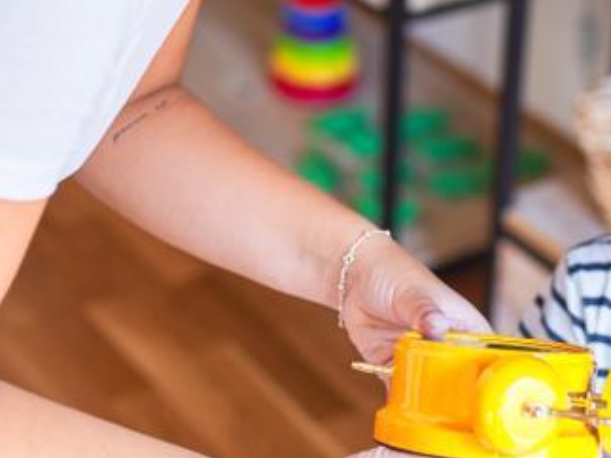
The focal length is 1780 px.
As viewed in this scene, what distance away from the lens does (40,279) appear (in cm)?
255

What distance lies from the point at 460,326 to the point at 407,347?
0.28ft

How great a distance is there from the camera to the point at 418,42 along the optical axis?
3078 mm

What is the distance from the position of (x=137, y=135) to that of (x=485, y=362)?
0.96ft

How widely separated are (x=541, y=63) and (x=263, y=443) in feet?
2.95

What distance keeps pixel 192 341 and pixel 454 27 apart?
857 millimetres

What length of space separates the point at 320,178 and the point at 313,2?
1.17ft

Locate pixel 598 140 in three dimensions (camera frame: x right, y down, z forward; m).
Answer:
(0.33, -0.10, 2.00)

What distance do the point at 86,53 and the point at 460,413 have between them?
0.35 meters

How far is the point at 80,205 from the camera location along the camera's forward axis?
9.01 feet

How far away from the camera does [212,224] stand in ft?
3.74

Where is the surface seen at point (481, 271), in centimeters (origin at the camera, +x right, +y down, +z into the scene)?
(26, 6, 257)

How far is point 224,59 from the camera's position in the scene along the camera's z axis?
3.02 meters

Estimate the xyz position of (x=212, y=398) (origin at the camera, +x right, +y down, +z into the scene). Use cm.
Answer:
(-12, 22, 229)

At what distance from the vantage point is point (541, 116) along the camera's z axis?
2811 millimetres

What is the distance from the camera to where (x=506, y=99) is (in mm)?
2154

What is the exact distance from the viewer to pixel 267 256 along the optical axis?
1148mm

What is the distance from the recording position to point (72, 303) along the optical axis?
2.49 meters
